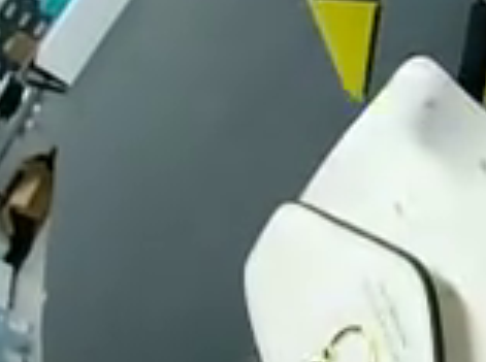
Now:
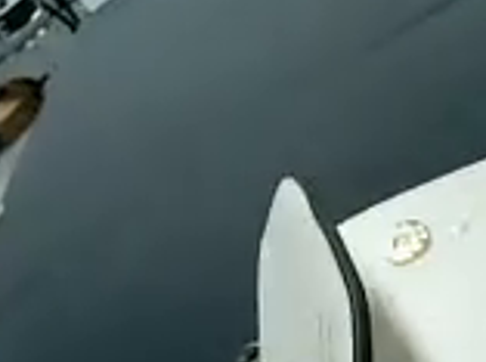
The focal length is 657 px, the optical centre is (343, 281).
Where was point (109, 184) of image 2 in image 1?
[129, 243]
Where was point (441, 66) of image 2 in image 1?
hidden
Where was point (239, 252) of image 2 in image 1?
[241, 273]
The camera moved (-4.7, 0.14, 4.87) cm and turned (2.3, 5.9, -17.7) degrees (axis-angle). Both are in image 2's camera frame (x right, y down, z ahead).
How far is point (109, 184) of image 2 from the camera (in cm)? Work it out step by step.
Same point in image 1: (129, 243)
Lens distortion: too large to triangulate
Depth: about 51.7 cm
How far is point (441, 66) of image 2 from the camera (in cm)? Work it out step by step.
Same point in image 1: hidden, so can't triangulate
Depth: about 37.1 cm
